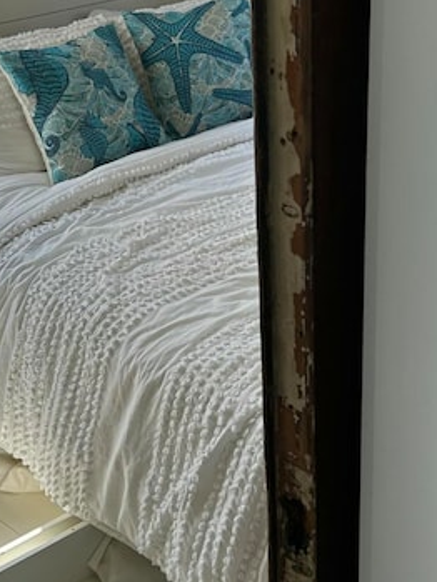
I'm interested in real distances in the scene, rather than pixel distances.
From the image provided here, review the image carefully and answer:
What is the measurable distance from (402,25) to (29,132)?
7.33 ft

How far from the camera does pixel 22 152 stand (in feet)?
9.22

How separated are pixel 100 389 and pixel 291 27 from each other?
56.4 inches

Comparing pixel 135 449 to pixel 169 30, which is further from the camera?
pixel 169 30

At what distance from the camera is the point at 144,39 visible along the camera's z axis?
9.92 feet

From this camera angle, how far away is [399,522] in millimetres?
844

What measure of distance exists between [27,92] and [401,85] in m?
2.18

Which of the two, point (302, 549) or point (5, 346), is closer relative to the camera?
point (302, 549)

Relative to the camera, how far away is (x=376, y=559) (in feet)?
2.87

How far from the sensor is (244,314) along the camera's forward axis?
2.03 meters

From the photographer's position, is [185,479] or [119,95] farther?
[119,95]

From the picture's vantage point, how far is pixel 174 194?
101 inches

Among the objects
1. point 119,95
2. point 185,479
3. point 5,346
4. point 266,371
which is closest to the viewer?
point 266,371

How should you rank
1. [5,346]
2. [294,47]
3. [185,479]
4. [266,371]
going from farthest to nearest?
[5,346] → [185,479] → [266,371] → [294,47]

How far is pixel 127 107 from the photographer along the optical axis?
2.85 m

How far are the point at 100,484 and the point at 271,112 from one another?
4.69 feet

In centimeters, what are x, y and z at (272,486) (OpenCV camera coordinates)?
(4, 16, 89)

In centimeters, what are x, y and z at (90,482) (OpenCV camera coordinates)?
(-25, 37, 210)

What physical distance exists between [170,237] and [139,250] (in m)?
0.09

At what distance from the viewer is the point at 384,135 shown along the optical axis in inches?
29.4

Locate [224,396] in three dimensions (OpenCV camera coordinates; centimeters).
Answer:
(1, 18, 185)

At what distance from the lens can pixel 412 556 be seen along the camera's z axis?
843 millimetres

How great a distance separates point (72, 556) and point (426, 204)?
160cm
